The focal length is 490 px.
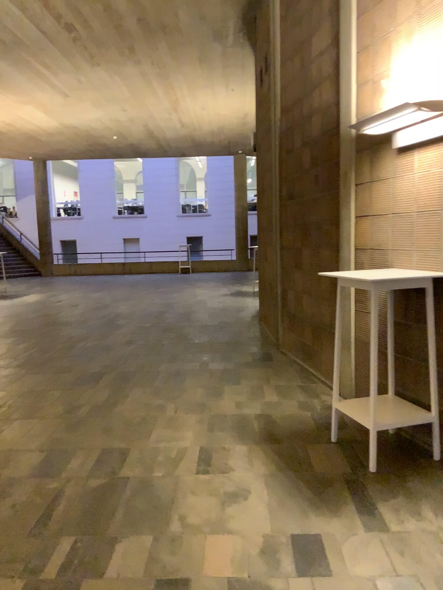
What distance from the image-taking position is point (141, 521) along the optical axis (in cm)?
250

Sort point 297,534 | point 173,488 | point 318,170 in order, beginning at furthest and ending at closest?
point 318,170, point 173,488, point 297,534

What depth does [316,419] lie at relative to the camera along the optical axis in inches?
150

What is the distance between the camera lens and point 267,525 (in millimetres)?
2438

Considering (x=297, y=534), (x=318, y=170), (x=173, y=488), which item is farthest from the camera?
(x=318, y=170)

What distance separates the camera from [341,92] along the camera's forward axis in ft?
13.1

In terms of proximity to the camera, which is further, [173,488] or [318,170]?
[318,170]

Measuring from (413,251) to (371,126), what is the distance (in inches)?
34.0

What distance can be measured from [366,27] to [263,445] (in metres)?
3.15

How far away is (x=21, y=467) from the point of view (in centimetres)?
310

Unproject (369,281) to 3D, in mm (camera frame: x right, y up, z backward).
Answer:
(901, 45, -2975)

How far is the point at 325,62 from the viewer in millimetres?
4375

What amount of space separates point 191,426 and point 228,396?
0.75m

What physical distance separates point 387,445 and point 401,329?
79 cm

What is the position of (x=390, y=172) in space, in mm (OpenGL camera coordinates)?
(1198, 819, -3473)

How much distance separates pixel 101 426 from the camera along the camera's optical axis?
12.3ft

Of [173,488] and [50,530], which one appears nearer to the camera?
[50,530]

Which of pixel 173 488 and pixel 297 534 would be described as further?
pixel 173 488

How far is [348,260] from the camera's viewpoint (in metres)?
4.05

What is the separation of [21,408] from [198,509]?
2240 millimetres

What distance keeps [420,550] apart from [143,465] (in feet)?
5.38

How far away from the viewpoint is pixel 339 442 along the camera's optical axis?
132 inches

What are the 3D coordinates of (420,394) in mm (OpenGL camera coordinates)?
(1345, -713, -3312)
